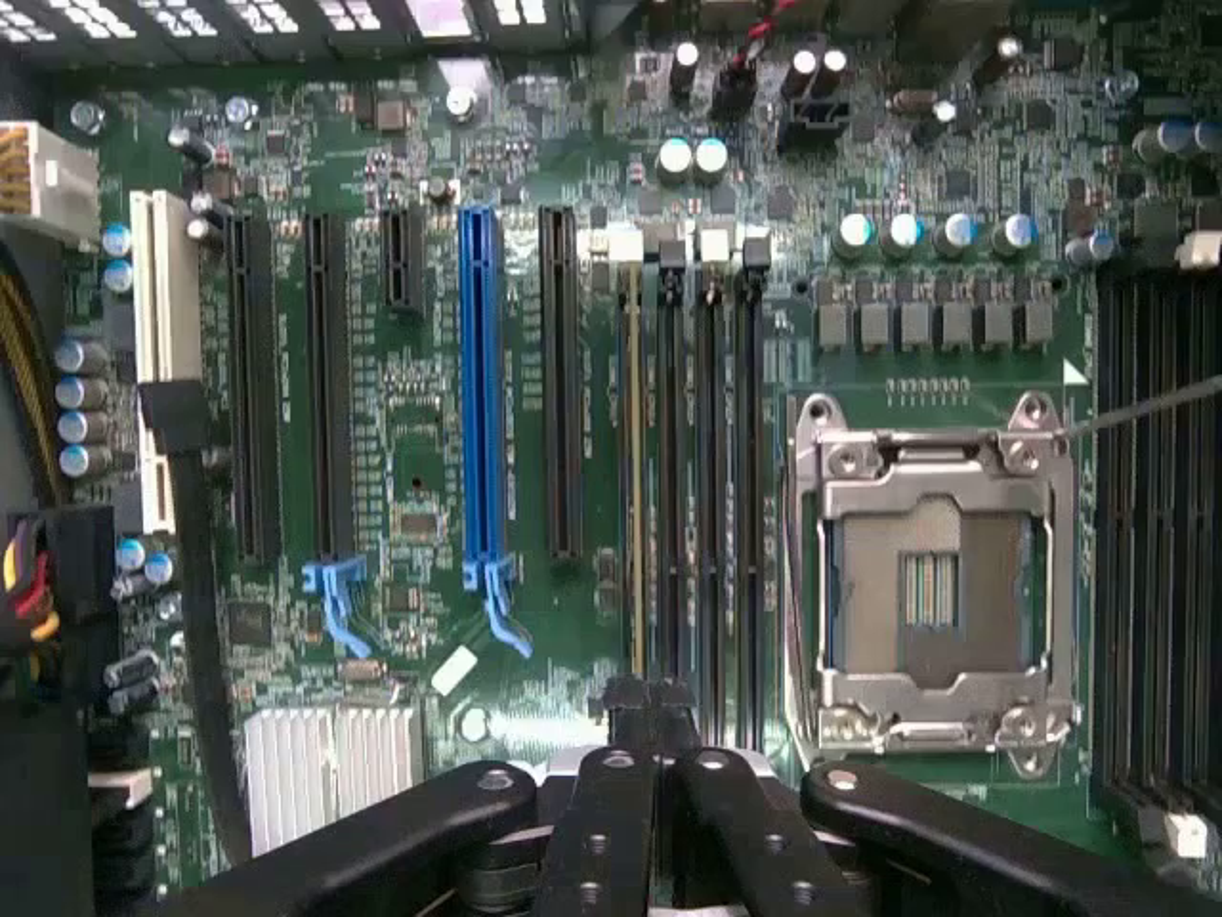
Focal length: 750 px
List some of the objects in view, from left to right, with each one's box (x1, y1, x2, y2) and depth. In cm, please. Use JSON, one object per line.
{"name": "cylindrical capacitor", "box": [53, 336, 109, 374], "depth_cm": 19.6}
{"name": "cylindrical capacitor", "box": [55, 376, 109, 411], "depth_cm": 19.7}
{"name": "cylindrical capacitor", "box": [57, 411, 111, 445], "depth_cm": 19.7}
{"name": "cylindrical capacitor", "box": [59, 445, 113, 480], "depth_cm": 19.7}
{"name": "cylindrical capacitor", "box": [166, 126, 216, 166], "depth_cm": 18.9}
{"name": "black expansion slot", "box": [225, 214, 283, 564], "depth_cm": 19.8}
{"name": "black expansion slot", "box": [306, 214, 355, 558], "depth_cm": 19.3}
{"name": "black expansion slot", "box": [538, 206, 584, 560], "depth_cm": 19.4}
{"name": "cylindrical capacitor", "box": [655, 138, 693, 185], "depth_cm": 19.0}
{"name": "cylindrical capacitor", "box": [668, 42, 699, 99], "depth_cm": 18.5}
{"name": "cylindrical capacitor", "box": [695, 138, 729, 185], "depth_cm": 18.9}
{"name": "cylindrical capacitor", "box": [779, 50, 819, 99], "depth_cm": 18.5}
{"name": "silver CPU socket", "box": [789, 392, 1079, 778], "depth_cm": 19.7}
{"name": "cylindrical capacitor", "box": [832, 212, 874, 260], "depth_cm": 18.9}
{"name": "cylindrical capacitor", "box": [880, 212, 922, 260], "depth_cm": 18.9}
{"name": "cylindrical capacitor", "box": [911, 99, 957, 145], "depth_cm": 18.4}
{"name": "cylindrical capacitor", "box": [934, 212, 976, 258], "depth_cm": 18.8}
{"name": "cylindrical capacitor", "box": [972, 34, 1023, 90], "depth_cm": 18.2}
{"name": "cylindrical capacitor", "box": [991, 214, 1037, 258], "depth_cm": 18.8}
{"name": "cylindrical capacitor", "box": [1132, 120, 1193, 164], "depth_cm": 18.7}

